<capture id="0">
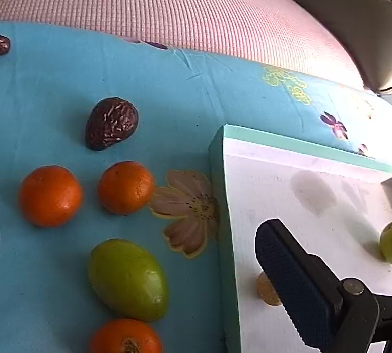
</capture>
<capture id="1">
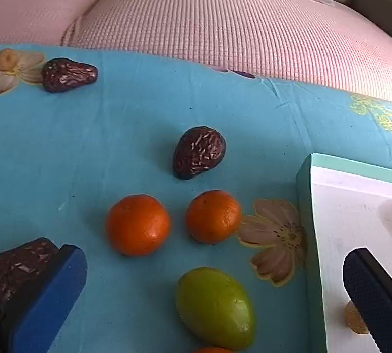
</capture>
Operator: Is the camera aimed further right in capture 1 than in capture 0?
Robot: No
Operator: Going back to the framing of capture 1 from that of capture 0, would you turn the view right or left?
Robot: Left
